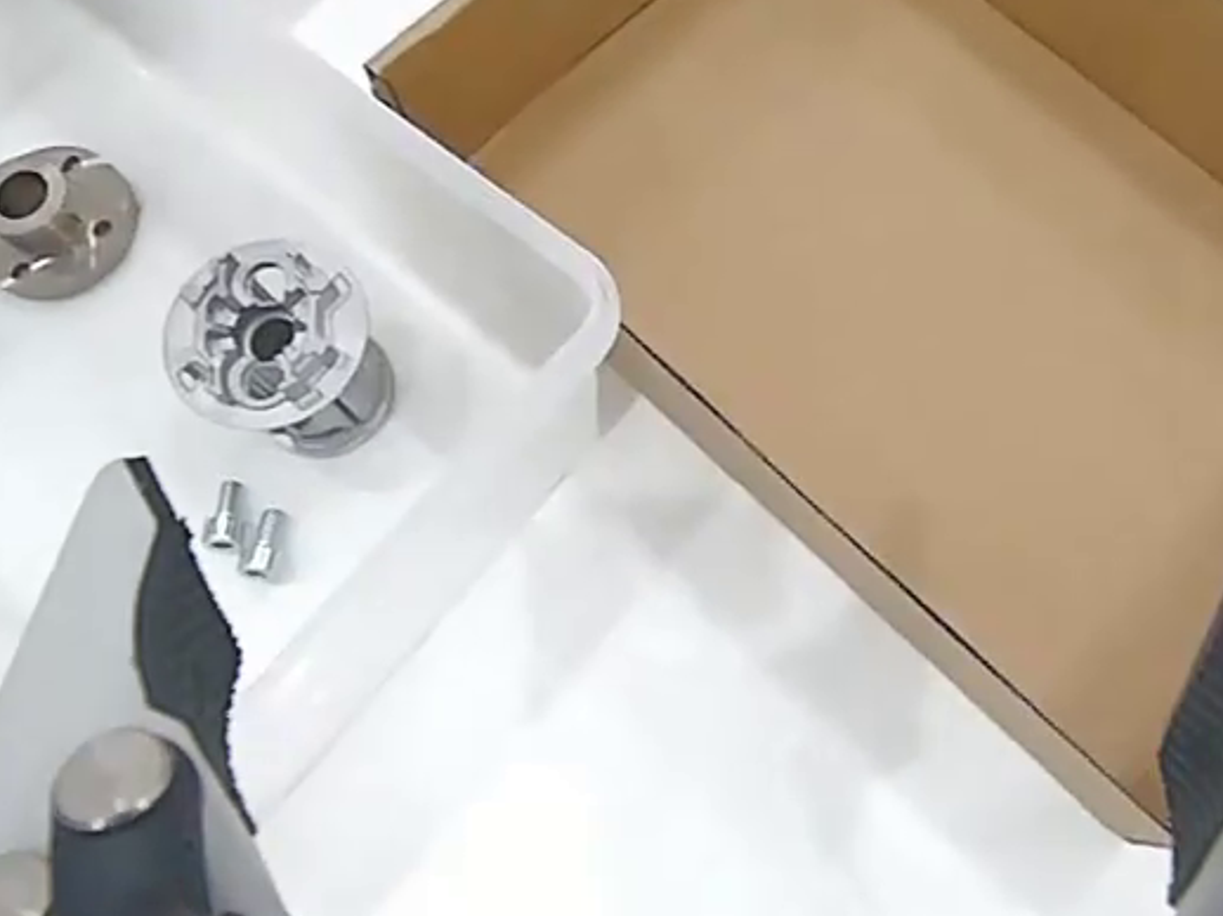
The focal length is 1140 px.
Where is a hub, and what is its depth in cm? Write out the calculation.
Position in the image: (53, 213)
Opposite edges: (53, 149), (53, 301)
Apparent size = 301 - 149 = 152 px
Actual size: about 5.1 cm
Distance = focal length * actual size / apparent size = 1140 * 5.1 / 152 = 38.2 cm
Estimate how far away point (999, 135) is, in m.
0.42
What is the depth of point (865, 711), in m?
0.35
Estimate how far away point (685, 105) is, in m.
0.41
